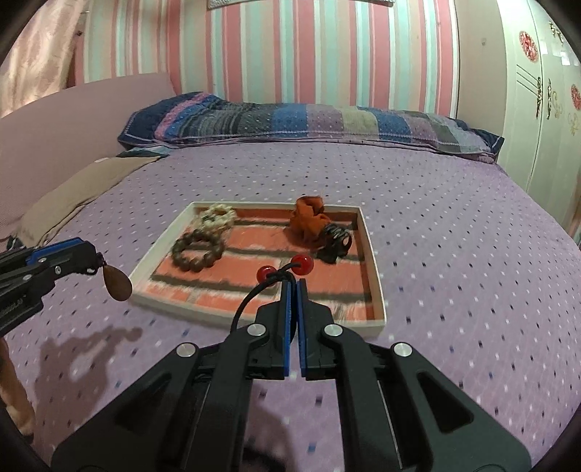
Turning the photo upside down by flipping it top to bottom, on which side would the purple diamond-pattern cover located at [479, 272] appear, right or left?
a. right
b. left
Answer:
a. right
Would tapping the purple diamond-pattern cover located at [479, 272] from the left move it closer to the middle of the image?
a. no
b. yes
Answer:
a. no
